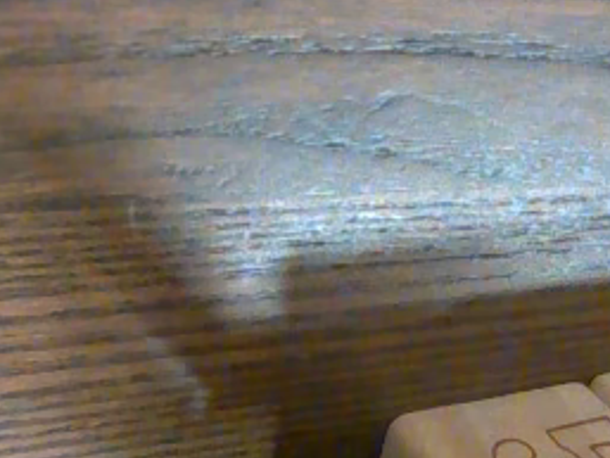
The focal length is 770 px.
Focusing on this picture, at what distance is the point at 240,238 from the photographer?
74 millimetres

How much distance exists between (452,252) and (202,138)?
0.032m

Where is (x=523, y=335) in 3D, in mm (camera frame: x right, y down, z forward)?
(27, 13, 95)

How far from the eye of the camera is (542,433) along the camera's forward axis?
3.70 inches

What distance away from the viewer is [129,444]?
0.266 feet

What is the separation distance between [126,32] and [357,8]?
2.0cm

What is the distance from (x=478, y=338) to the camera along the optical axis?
0.093 meters

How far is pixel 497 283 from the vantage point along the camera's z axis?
90 mm

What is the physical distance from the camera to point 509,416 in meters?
0.096

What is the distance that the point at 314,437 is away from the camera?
0.297ft

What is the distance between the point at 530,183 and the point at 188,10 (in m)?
0.042

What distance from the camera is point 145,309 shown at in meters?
0.074

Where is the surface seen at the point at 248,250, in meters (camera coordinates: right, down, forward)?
(-0.006, 0.002, 0.075)

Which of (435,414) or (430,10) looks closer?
(430,10)

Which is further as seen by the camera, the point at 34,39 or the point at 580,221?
the point at 580,221

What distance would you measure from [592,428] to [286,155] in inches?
2.15

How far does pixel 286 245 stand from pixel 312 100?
0.015 meters

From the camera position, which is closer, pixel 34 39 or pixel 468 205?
pixel 34 39

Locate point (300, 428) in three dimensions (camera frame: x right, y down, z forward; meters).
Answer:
(-0.001, 0.023, 0.089)

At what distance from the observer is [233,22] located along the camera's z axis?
0.065m
